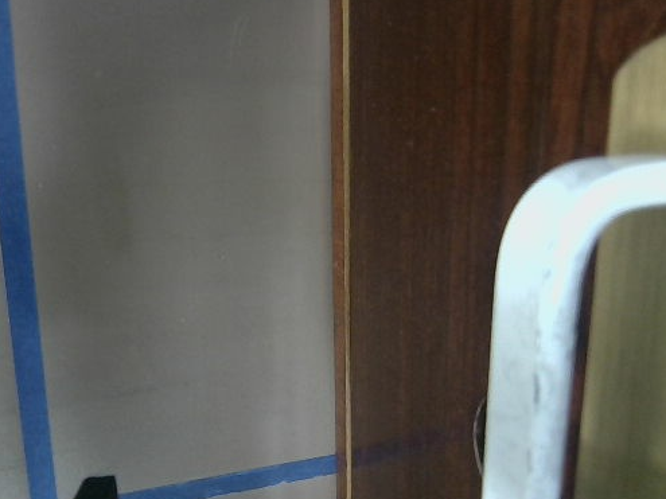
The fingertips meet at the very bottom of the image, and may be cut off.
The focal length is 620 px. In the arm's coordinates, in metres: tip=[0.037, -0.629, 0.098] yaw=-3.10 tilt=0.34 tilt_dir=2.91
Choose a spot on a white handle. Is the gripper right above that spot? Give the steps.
White handle: pixel (557, 221)
Where the gripper would land: (205, 356)
Error right in the picture ≈ 0.035 m
Error up in the picture ≈ 0.072 m
Picture right, in the arm's axes = (cos(yaw), sin(yaw)) = (cos(-3.10), sin(-3.10)) = (-0.999, -0.042)
Picture up, in the arm's axes = (-sin(yaw), cos(yaw)) = (0.042, -0.999)
Move = error right × picture right + error up × picture up = 0.035 × (-0.999, -0.042) + 0.072 × (0.042, -0.999) = (-0.032, -0.073) m
Goal = tip + move = (0.037, -0.629) + (-0.032, -0.073) = (0.005, -0.702) m
Distance to move = √((-0.032)² + (-0.073)²) = 0.080 m
Lined up (within 0.02 m)? 0.080 ≥ 0.02, so no
